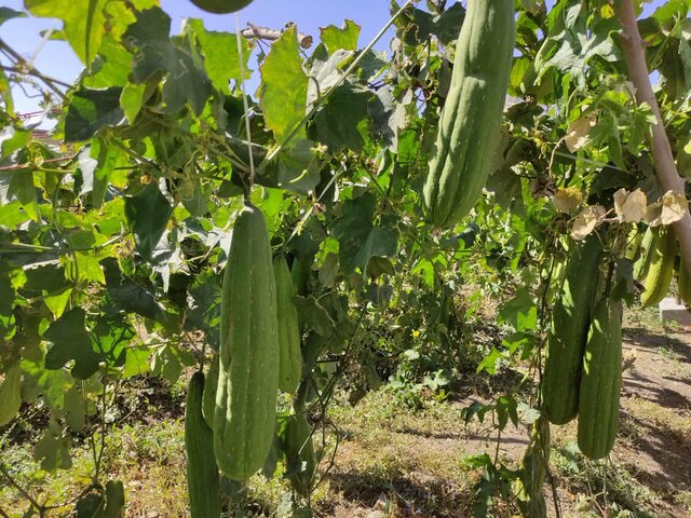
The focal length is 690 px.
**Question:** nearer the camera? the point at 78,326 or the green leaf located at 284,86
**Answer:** The green leaf located at 284,86

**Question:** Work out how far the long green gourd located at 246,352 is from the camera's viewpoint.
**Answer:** 82.6 cm

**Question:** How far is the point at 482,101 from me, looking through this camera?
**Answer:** 85.2 cm

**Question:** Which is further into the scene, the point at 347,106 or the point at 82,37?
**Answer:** The point at 347,106

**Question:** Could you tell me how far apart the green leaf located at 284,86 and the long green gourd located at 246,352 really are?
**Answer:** 34.3 cm

